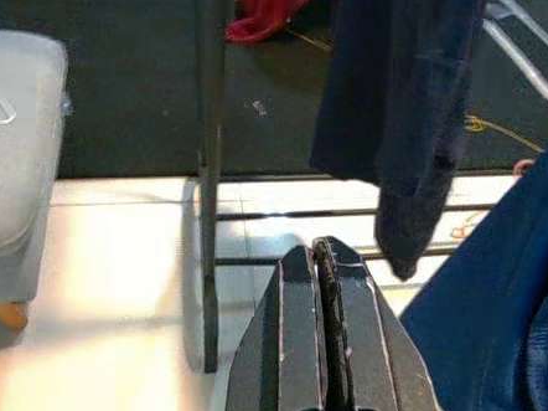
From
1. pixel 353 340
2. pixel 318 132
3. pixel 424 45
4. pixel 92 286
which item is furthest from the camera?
pixel 92 286

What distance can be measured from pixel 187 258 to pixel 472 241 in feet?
2.31

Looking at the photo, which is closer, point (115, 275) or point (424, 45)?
point (424, 45)

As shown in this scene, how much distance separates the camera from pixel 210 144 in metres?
0.64

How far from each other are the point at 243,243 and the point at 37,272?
0.41 metres

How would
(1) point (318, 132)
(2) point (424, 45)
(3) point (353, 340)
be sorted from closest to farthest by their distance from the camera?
(3) point (353, 340) → (2) point (424, 45) → (1) point (318, 132)

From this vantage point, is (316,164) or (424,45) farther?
(316,164)

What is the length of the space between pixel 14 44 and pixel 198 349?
63.8 centimetres

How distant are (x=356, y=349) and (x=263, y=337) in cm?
1.5

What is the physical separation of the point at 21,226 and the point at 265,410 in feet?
2.24

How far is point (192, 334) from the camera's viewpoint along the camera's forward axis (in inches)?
36.02

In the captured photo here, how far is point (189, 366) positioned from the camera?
874 mm

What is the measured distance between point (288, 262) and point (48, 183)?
0.76m

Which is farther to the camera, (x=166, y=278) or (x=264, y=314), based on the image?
(x=166, y=278)

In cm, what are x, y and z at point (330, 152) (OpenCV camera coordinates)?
(7.3, -6.9, 64.6)

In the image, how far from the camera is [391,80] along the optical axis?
1.717ft

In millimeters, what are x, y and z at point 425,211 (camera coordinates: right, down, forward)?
(182, 7, 600)

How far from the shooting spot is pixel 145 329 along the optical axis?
2.995 ft

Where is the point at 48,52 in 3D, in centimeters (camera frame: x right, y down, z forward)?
(-40.7, -27.6, 90.4)

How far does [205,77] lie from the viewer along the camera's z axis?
603mm

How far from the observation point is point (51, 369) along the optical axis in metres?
0.85

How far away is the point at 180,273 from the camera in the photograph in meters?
1.00

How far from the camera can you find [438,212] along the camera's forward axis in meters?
0.61
